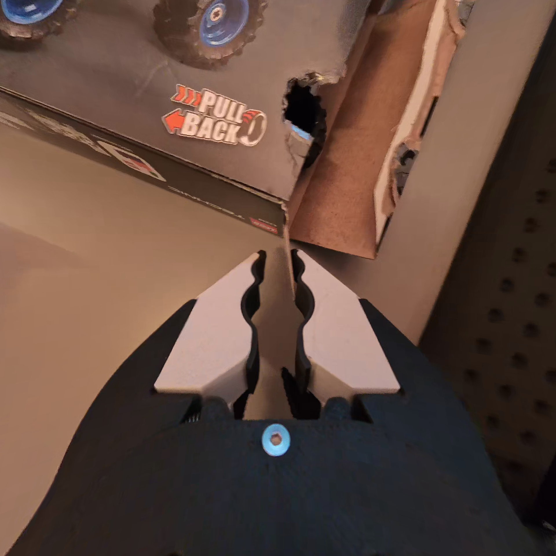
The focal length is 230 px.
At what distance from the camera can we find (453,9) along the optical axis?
12.8 centimetres

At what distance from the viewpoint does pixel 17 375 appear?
17.9 cm

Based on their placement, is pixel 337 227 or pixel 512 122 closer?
pixel 337 227

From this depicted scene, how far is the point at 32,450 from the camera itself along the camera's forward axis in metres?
0.177

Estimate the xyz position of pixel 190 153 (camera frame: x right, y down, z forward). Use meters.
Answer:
(-0.040, -0.057, 0.108)

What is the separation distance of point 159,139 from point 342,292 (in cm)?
10.8

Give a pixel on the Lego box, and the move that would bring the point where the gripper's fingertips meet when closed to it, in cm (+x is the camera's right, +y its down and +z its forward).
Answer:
[126, 90], offset (-7.1, -7.3, -4.2)

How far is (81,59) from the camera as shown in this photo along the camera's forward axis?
11.1 cm

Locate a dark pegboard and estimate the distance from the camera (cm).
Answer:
(511, 331), 15.4 cm

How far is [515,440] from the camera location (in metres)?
0.151

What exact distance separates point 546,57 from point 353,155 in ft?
0.549

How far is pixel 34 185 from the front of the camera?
0.183 meters

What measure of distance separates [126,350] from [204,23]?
205 mm

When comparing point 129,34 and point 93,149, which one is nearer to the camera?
point 129,34

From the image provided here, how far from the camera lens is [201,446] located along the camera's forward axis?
4.8cm

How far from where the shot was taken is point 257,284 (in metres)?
0.104

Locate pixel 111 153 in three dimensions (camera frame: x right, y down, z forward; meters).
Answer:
(-0.104, -0.078, 0.145)

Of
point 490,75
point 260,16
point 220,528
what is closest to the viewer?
point 220,528

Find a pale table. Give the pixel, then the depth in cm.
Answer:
(90, 270), 18.0 cm
